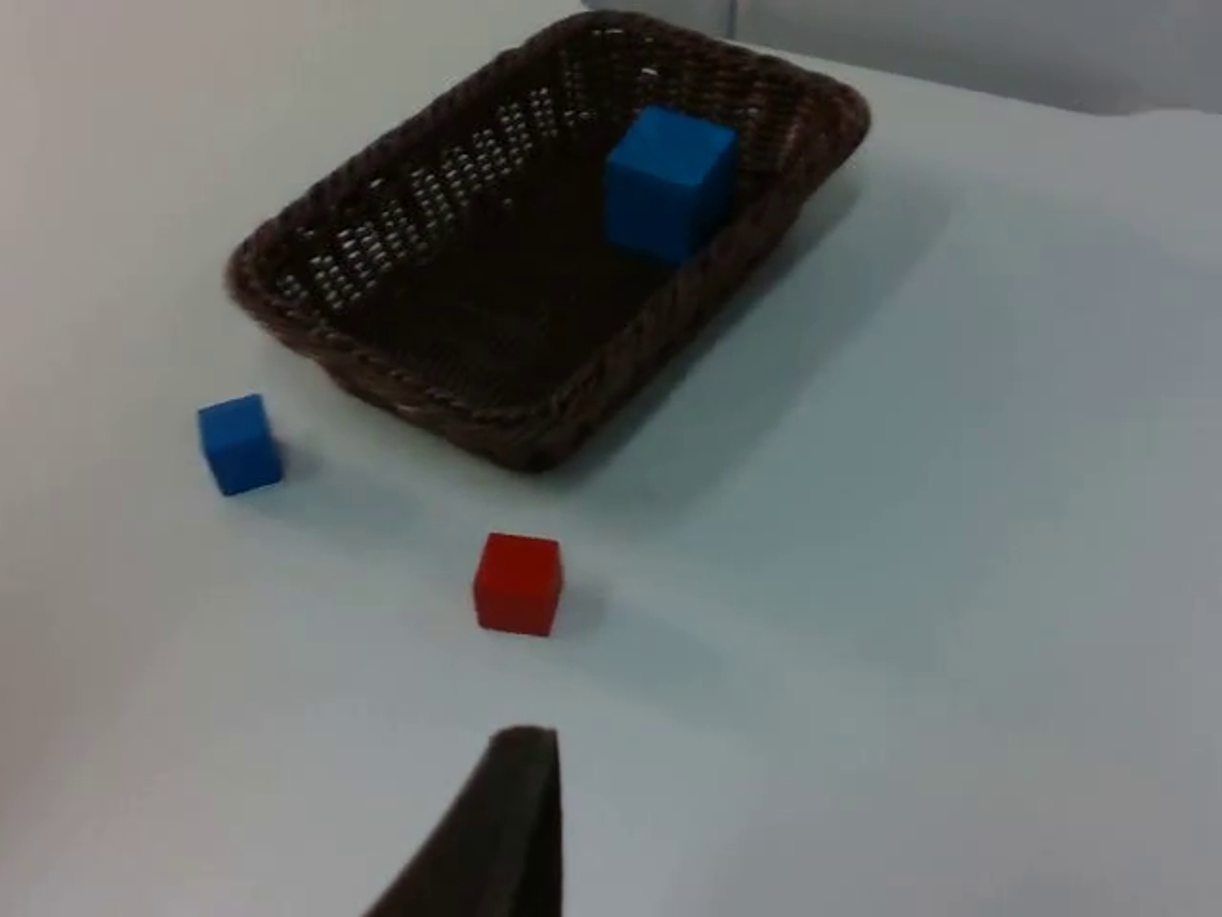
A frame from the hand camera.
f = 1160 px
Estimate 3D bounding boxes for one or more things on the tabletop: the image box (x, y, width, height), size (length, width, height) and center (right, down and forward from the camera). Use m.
red cube: [474, 533, 89, 103], [0.032, 0.029, 0.029], [-0.035, 0.053, 0.463] m

